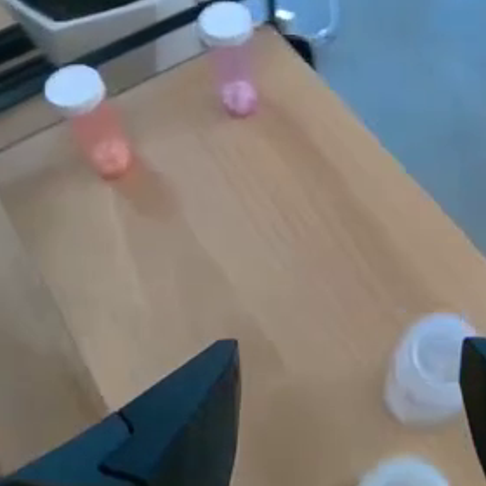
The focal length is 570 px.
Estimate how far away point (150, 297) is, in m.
0.282
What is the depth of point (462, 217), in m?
1.480
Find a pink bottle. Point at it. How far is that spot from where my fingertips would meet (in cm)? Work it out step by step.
Where the fingertips would meet: pixel (360, 359), depth ≈ 10.9 cm
Pink bottle: pixel (73, 87), depth ≈ 26.6 cm
Forward = object depth − fingertip depth = 26.6 − 10.9 = 15.7 cm
Right of the fingertips ≈ -12.1 cm
Down from the fingertips ≈ -10.2 cm
Distance = √(forward² + right² + down²) = √(15.7² + (-12.1)² + (-10.2)²) = 22.3 cm
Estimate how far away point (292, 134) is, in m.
0.326
